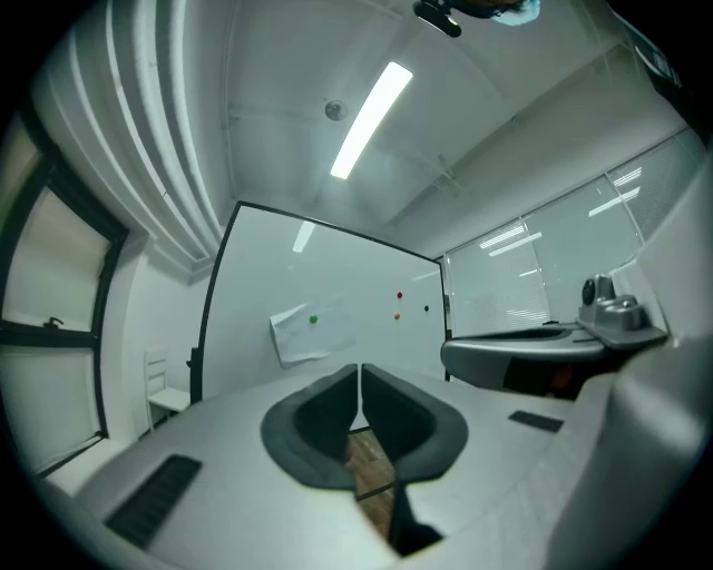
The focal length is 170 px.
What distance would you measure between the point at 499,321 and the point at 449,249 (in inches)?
46.02

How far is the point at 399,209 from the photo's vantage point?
109.25 inches

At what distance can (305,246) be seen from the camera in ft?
2.18

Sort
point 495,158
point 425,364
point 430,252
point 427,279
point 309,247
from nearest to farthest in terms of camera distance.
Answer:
point 309,247 → point 425,364 → point 427,279 → point 495,158 → point 430,252

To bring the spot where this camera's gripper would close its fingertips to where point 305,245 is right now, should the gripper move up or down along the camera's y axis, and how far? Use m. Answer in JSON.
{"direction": "up", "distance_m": 0.211}

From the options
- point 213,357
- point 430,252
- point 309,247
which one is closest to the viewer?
point 213,357

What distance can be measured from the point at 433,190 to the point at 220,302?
2.93 m

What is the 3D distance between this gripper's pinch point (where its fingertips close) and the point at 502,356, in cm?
8.2

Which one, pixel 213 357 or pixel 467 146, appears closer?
pixel 213 357

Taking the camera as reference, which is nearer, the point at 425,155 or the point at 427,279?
the point at 427,279

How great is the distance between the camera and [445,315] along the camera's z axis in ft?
3.20

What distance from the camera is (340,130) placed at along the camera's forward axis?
4.857 ft

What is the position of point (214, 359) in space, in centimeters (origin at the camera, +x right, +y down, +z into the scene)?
(-46.0, 24.3, 41.7)

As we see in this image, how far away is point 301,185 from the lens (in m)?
2.28

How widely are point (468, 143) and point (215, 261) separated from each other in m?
2.68

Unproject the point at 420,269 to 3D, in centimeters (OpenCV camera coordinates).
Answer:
(37.4, -8.1, 96.1)

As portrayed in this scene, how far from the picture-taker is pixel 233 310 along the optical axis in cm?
48.5

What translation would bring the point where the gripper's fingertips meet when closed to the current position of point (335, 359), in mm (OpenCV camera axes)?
(-91, 235, 495)

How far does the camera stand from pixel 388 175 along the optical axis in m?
2.10

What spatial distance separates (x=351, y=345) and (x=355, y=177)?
2.33 meters

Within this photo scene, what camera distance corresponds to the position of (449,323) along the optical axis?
209.6cm

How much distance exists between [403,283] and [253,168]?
8.360ft

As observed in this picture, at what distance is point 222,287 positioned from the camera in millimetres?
483

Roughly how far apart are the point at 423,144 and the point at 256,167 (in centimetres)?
221.3

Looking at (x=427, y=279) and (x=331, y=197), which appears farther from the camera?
(x=331, y=197)

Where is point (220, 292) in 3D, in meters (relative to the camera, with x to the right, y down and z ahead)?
(-0.466, 0.029, 0.476)

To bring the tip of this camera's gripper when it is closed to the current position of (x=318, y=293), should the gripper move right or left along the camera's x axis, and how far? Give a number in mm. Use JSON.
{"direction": "left", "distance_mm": 162}
